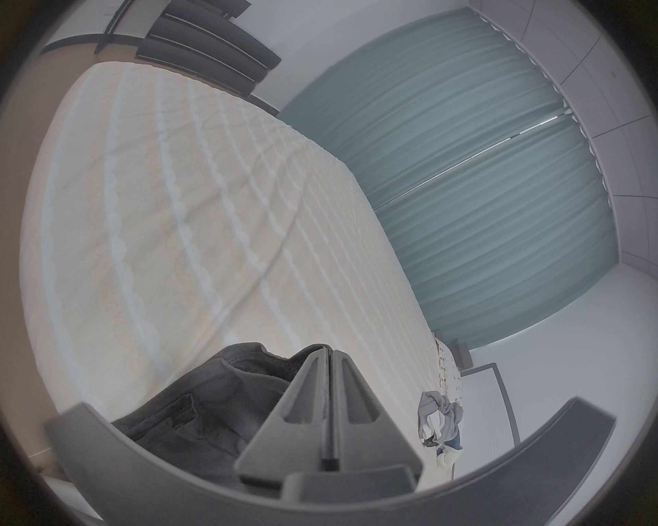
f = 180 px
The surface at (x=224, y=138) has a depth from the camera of 0.28m.
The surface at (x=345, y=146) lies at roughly 1.52m from the camera.
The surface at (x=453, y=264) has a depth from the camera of 1.37m.
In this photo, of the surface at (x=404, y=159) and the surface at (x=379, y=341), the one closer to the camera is the surface at (x=379, y=341).
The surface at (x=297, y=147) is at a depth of 0.56m.
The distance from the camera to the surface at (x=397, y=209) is 1.47m.
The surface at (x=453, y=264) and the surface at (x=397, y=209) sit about 0.70m from each other.
